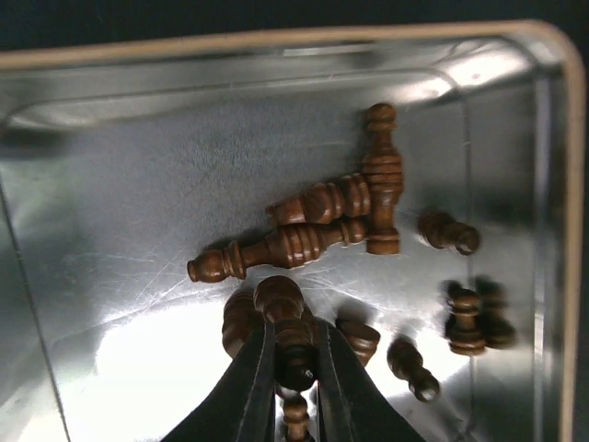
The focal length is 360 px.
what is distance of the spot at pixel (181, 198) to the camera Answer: 0.138 m
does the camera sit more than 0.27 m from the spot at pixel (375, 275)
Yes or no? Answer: no
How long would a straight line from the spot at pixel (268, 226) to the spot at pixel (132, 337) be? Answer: 0.070 m
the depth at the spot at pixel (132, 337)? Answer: 0.143 m
